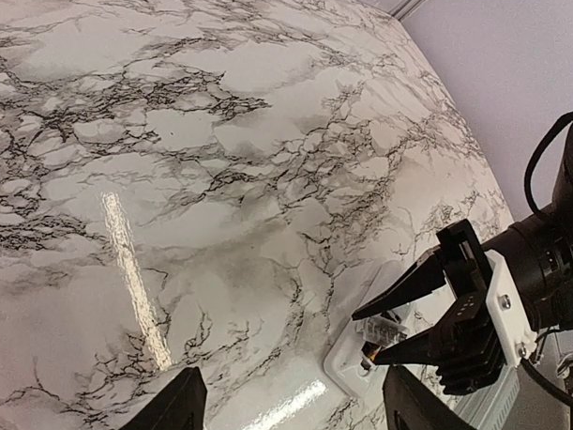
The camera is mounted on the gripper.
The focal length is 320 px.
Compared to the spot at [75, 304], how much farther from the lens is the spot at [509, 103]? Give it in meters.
Close to 0.420 m.
